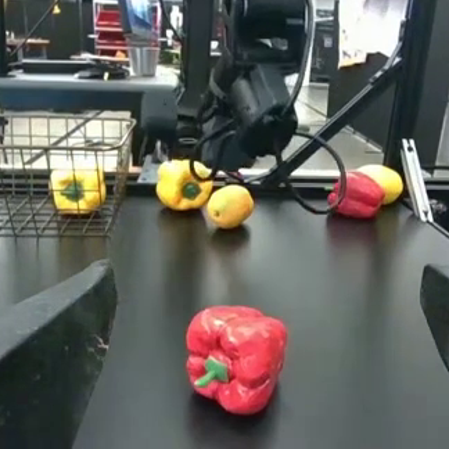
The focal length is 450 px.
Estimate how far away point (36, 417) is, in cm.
7.2
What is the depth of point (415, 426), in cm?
31.0
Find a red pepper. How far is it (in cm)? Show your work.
Location: (237, 337)
Endpoints: (236, 306), (236, 413)
Apparent size = 413 − 306 = 107 px
Actual size ≈ 7.3 cm
Distance = focal length × actual size ÷ apparent size = 450 × 7.3 ÷ 107 = 30.7 cm
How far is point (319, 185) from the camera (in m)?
0.777
